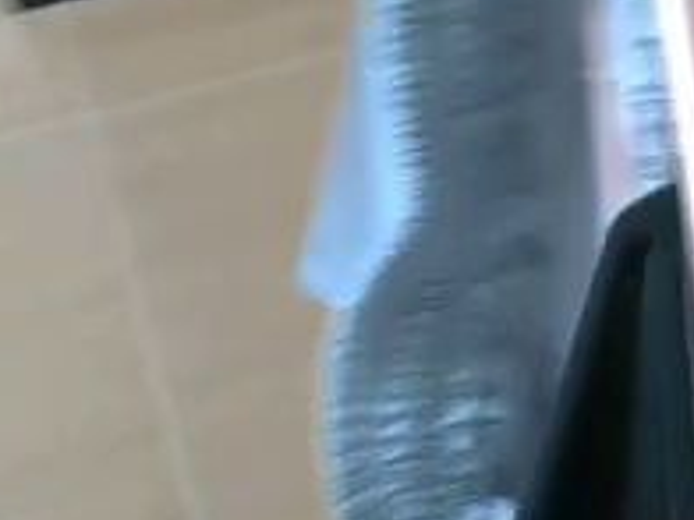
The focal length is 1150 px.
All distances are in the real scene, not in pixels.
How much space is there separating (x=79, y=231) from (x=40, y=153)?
158mm

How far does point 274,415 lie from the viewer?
1.365 metres

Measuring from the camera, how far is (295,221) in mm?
1533

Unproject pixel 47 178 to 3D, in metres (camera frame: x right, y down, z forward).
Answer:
(-0.374, -0.106, 1.654)

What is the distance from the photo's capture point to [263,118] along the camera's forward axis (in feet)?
5.402

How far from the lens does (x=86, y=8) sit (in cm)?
184.7

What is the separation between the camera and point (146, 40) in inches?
70.16

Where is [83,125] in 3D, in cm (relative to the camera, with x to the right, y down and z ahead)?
(-34.1, -18.2, 170.3)

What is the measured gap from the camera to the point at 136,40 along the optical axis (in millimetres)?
1791

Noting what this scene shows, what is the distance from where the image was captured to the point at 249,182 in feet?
5.196

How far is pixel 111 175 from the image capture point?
1638 millimetres

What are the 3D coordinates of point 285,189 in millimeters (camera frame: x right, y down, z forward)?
(-70, -92, 1564)

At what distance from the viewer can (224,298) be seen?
58.19 inches
